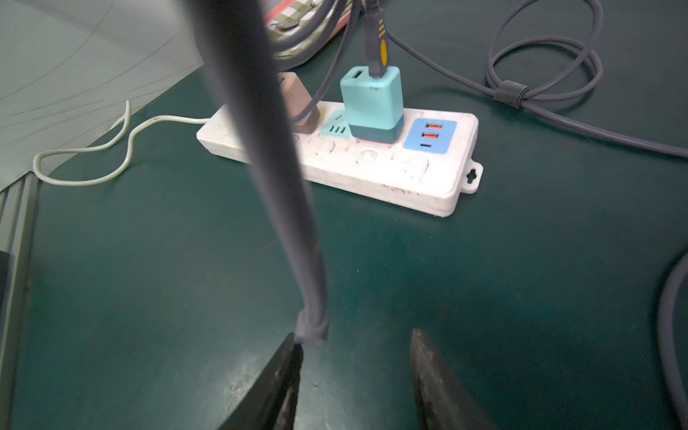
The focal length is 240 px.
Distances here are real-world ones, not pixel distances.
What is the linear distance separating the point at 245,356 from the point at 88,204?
0.35 meters

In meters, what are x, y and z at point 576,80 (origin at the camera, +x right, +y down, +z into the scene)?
(0.211, -0.114, 0.227)

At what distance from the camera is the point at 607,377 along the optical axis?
12.0 cm

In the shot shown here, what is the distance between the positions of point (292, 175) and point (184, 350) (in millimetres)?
201

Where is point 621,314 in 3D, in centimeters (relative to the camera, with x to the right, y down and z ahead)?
(14.6, 5.3, 13.1)

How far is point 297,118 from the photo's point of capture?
219mm

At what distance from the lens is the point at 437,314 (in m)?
0.15

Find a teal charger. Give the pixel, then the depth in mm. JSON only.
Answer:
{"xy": [372, 104], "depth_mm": 180}

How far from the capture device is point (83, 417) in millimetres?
179

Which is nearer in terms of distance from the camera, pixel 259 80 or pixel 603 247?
pixel 259 80

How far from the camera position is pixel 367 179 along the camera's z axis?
0.20m

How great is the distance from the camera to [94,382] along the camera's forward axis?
0.19 meters

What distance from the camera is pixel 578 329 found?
132 millimetres

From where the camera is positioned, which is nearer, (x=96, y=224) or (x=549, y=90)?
(x=549, y=90)

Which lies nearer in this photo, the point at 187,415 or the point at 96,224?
the point at 187,415

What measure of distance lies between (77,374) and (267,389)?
0.26m

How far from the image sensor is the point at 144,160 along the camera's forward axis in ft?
1.18

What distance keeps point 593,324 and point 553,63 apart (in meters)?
0.24
